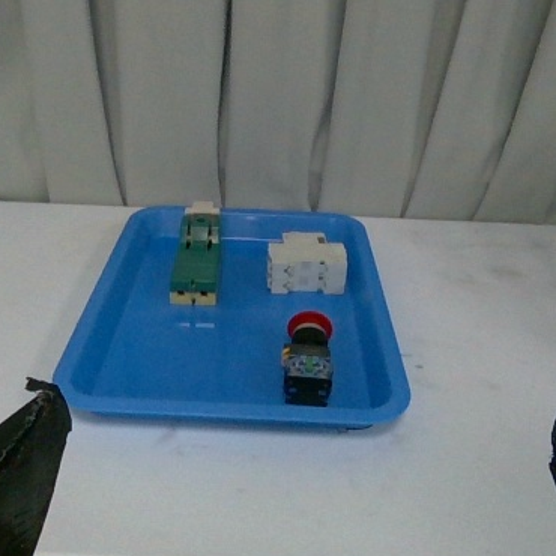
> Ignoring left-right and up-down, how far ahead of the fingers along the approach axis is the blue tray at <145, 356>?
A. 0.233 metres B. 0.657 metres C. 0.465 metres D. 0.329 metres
D
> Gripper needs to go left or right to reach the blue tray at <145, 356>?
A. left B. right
A
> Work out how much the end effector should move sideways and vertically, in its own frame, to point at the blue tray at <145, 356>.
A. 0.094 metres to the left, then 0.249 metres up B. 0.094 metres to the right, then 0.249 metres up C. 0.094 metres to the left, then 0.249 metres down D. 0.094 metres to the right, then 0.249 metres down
C
